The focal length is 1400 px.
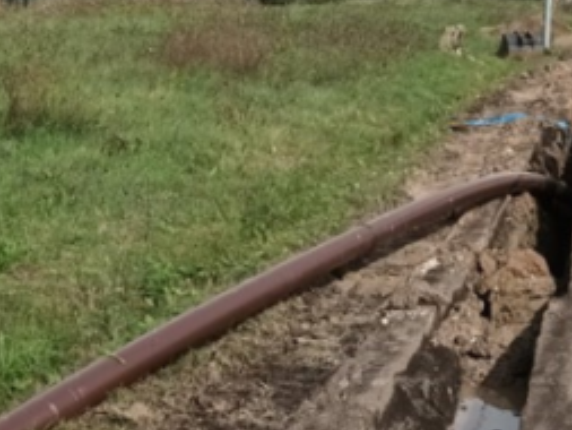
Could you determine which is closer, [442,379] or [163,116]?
[442,379]

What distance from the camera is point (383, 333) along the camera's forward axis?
7013 millimetres

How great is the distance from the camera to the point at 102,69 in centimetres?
1553

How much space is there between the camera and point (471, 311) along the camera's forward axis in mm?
8251

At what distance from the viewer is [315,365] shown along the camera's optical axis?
21.6 feet

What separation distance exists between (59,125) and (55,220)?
3017 mm

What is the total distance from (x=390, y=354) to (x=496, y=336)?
1525 mm

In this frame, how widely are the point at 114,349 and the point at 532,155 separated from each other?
7213 mm

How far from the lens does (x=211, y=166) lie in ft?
34.3

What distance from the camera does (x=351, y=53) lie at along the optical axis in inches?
747

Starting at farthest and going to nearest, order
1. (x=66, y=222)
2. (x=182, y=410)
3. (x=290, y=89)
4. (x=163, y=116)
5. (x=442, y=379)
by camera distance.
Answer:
(x=290, y=89) → (x=163, y=116) → (x=66, y=222) → (x=442, y=379) → (x=182, y=410)

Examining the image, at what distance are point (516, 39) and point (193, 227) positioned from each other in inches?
697

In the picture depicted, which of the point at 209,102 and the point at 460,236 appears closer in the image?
the point at 460,236

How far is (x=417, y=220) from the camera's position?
9322 mm

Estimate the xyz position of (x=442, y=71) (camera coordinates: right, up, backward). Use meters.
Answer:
(2.18, 2.01, -19.41)

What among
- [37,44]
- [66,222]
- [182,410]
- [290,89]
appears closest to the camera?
[182,410]

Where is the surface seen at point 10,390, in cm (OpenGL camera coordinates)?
(-108, -69, -559)

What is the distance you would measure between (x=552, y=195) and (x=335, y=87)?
4.66 meters

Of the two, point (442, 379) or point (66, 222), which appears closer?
point (442, 379)

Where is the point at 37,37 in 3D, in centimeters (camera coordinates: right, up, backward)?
(-350, 251, -1985)

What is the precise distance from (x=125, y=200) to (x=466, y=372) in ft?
8.85

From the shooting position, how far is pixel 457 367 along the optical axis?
7286 mm

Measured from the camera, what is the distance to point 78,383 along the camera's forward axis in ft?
18.2
